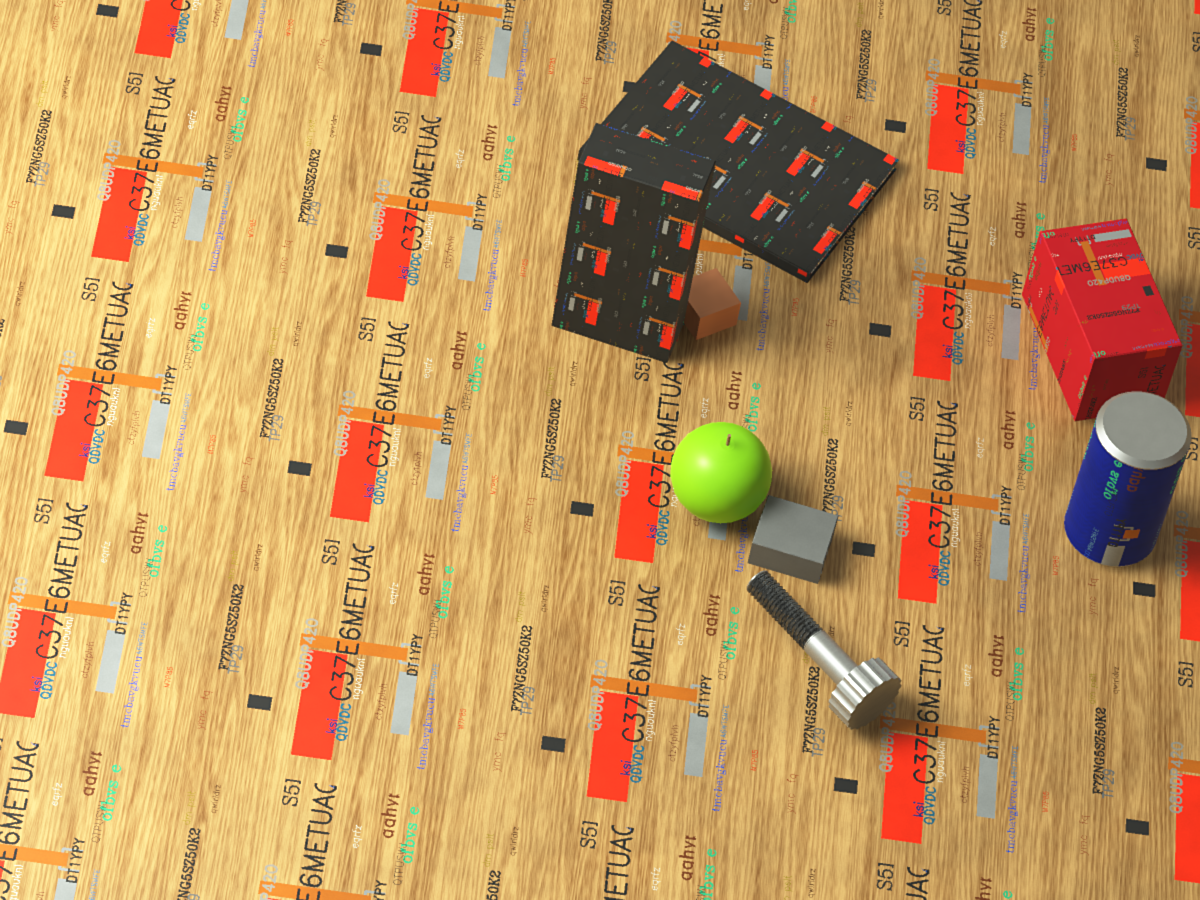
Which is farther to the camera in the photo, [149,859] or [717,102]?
[717,102]

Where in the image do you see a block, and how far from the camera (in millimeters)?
(792,539), 3163 millimeters

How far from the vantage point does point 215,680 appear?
3.070 m

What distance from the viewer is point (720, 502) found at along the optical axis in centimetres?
315.3

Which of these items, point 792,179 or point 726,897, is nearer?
point 726,897

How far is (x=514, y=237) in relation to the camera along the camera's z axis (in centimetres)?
333.0

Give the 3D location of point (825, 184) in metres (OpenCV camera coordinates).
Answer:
(0.165, -0.194, 3.378)

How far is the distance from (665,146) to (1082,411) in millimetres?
367

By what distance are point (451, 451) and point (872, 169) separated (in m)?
0.411

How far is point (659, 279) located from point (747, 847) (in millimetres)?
420

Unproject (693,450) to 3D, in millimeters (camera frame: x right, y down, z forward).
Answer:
(64, 0, 3158)

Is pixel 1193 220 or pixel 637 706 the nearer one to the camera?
pixel 637 706

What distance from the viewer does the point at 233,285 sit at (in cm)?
327.5

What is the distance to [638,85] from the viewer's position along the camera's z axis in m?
3.416

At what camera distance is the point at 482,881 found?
299.9 cm

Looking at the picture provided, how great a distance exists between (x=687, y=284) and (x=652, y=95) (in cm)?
23.0

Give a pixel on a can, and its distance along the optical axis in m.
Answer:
[1127,478], 3.127 m

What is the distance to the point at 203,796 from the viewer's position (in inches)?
118.68

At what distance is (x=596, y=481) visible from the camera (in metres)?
3.205
